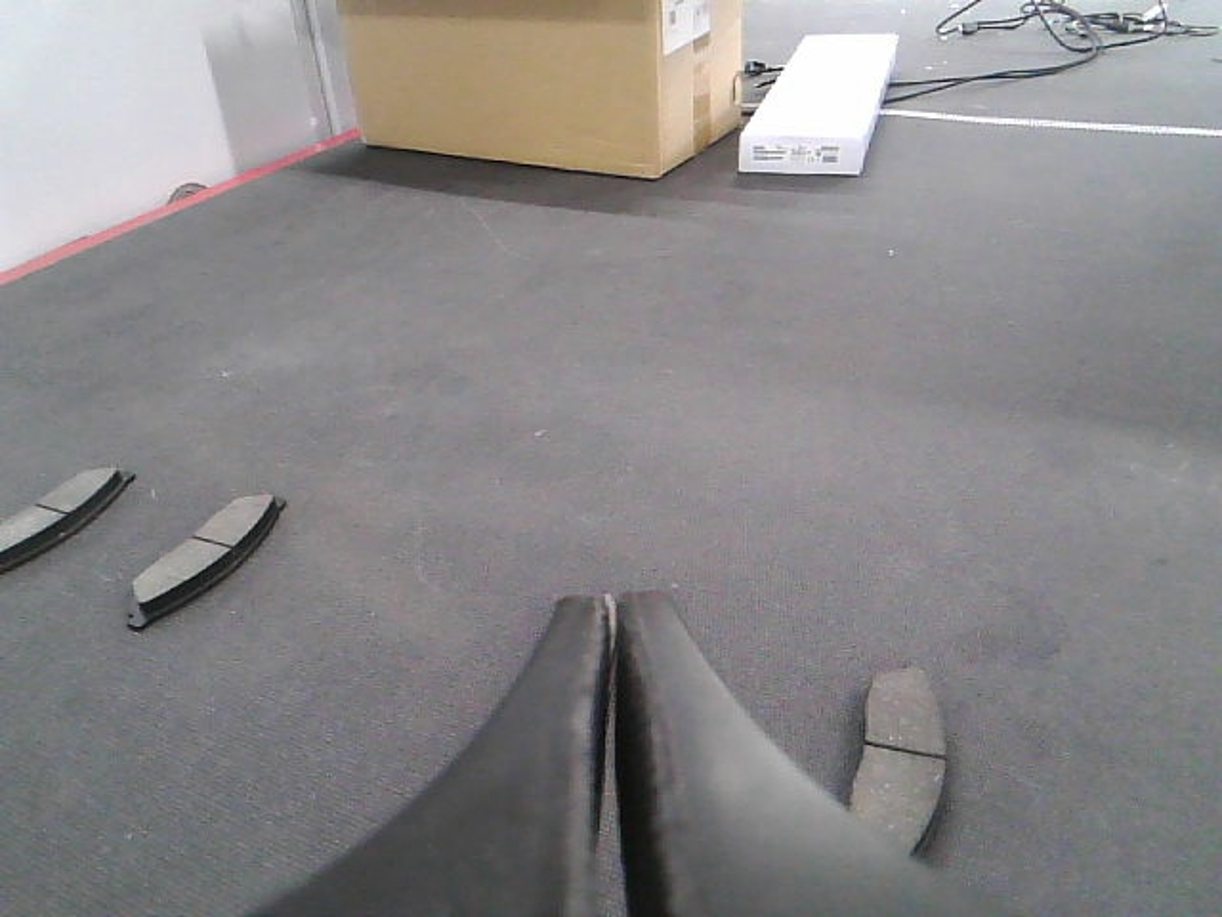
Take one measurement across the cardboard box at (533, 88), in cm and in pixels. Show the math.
True size ~ 49.4 cm
Opposite edges: (354, 88), (734, 88)
Size in pixels = 734 - 354 = 380 px
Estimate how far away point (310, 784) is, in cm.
41.3
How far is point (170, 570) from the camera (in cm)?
52.3
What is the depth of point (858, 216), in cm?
96.2
